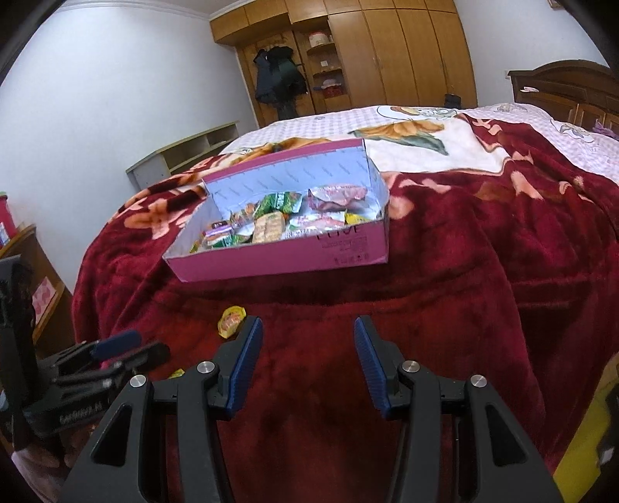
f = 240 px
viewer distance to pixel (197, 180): 57.1 cm
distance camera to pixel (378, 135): 64.0 cm
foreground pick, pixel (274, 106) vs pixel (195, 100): pixel (195, 100)
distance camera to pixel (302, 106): 284.8 cm
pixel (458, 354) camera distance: 12.7 cm
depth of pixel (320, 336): 19.5 cm
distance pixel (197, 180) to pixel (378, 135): 54.8 cm
